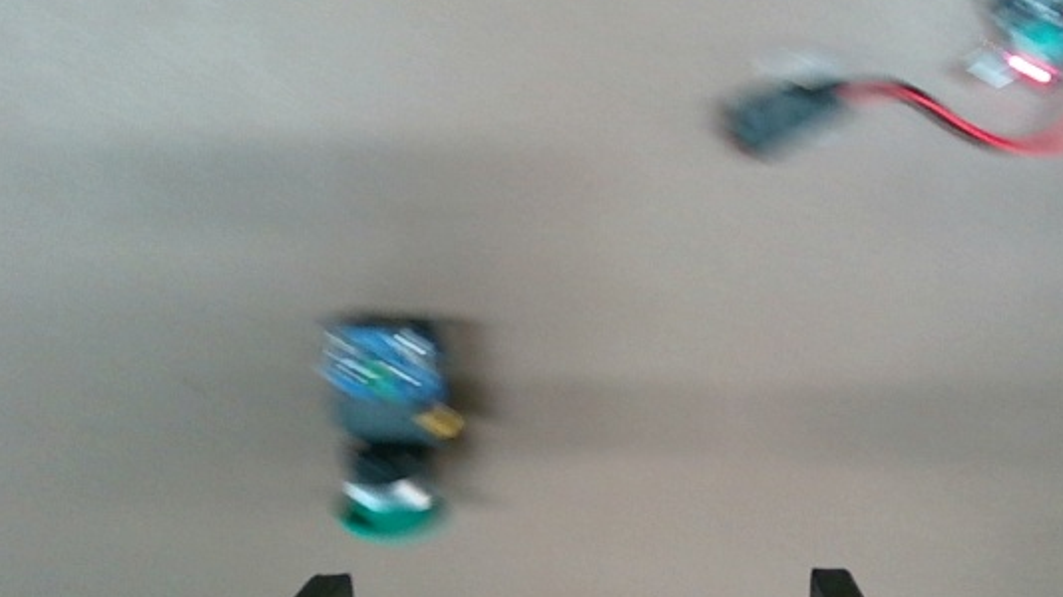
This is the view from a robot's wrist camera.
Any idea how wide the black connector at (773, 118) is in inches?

0.8 inches

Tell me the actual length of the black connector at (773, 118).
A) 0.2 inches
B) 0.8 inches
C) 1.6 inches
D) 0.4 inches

C) 1.6 inches

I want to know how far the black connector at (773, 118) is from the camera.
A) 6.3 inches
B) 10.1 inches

B) 10.1 inches

